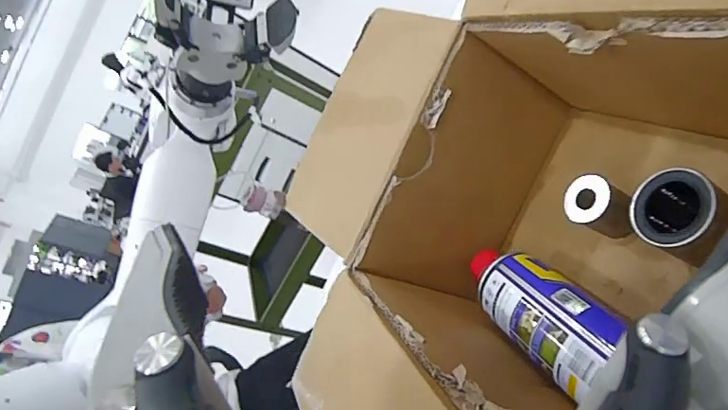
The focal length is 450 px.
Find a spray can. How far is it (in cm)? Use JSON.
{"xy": [569, 336], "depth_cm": 30.3}
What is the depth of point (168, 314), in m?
0.09
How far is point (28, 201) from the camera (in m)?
5.53
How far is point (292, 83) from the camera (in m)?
0.99
